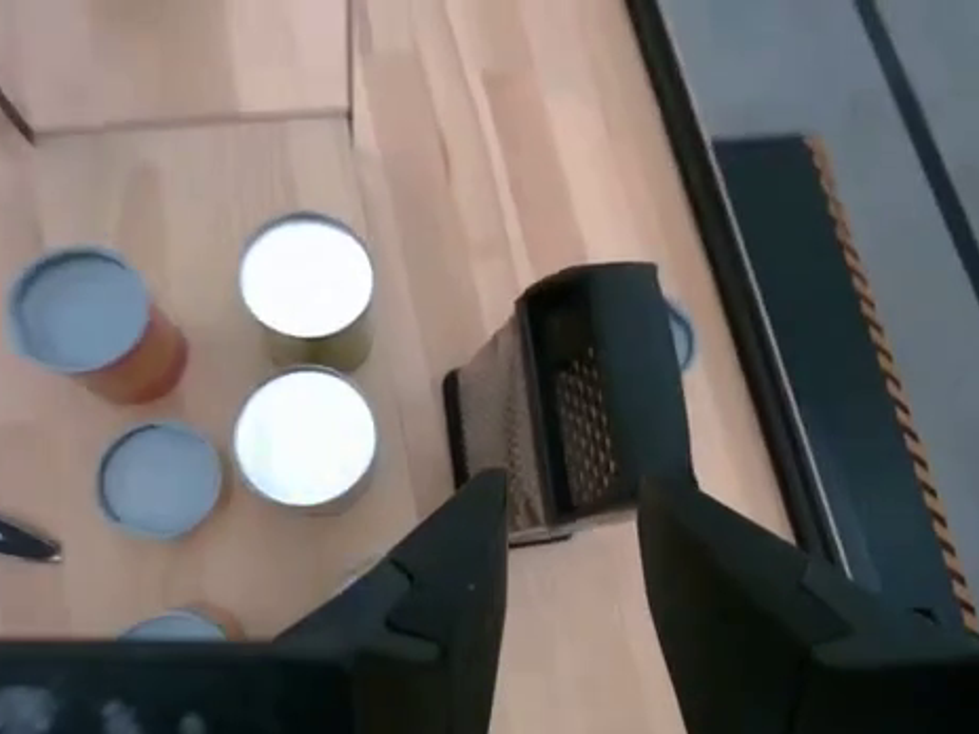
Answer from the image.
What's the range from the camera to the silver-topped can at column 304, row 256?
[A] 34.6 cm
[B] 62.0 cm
[A] 34.6 cm
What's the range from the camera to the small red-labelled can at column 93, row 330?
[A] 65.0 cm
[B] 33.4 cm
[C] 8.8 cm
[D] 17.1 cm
[B] 33.4 cm
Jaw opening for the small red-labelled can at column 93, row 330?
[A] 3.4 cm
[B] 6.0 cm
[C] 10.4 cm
[B] 6.0 cm
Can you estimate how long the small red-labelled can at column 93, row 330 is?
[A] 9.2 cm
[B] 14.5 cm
[A] 9.2 cm
